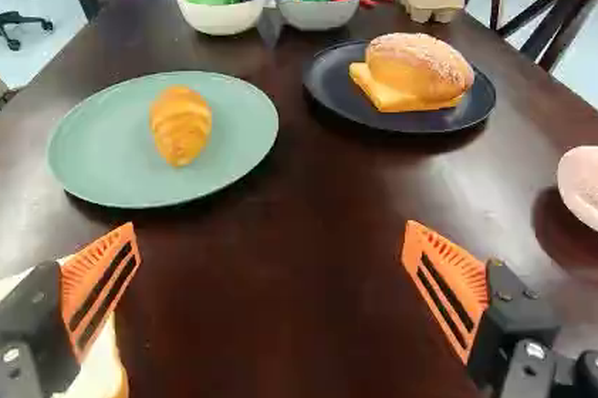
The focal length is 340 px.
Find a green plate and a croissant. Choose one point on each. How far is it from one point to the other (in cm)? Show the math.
Green plate: at (107, 162), depth ≈ 35.0 cm
Croissant: at (179, 113), depth ≈ 35.8 cm
Difference across the image ≈ 9.0 cm
Depth difference = 35.8 − 35.0 = 0.8 cm
Total distance = √(difference across the image² + depth difference²) = √(9.0² + 0.8²) = 9.0 cm
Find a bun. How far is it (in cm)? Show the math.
Location: (414, 63)
Edges: (369, 45), (469, 86)
Size in pixels = √((469 − 369)² + (86 − 45)²) = 108 px
True size ≈ 12.8 cm
Depth = focal length × true size / size in pixels = 340 × 12.8 / 108 = 40.3 cm
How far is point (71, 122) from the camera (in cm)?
39.3
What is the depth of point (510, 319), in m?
0.111
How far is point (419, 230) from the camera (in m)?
0.169
